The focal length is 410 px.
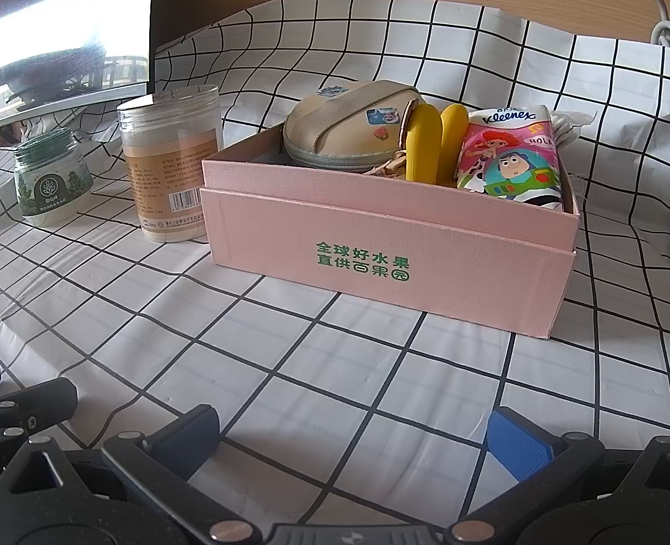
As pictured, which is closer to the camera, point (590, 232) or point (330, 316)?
point (330, 316)

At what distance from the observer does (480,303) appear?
178 mm

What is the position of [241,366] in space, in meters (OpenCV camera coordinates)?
(-0.038, 0.038, 0.163)

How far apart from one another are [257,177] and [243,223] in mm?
27

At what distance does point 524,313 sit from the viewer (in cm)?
17.0

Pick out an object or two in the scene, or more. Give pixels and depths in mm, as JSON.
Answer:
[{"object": "orange label", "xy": [172, 163], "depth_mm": 240}, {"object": "yellow soft toy", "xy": [436, 144], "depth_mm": 188}, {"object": "dark monitor", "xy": [61, 25], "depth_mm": 390}, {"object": "cartoon-printed tissue pack", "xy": [510, 155], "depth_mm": 177}, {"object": "green-lidded jar", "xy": [52, 177], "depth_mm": 297}, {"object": "pink cardboard box", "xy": [392, 257], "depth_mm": 184}]

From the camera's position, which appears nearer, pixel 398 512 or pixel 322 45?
pixel 398 512

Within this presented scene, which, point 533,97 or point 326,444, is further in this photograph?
point 533,97

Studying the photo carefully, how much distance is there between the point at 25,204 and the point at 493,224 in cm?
36.9

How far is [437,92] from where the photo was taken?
345 mm

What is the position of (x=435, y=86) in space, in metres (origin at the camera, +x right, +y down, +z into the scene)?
(0.091, -0.173, 0.345)

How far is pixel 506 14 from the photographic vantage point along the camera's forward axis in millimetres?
302

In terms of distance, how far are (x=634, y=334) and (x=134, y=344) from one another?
9.71 inches

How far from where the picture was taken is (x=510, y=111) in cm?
20.3

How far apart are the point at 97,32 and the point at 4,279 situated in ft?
1.033

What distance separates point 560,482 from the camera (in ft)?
0.200

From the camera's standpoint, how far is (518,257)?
158 millimetres

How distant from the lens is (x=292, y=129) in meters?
0.240
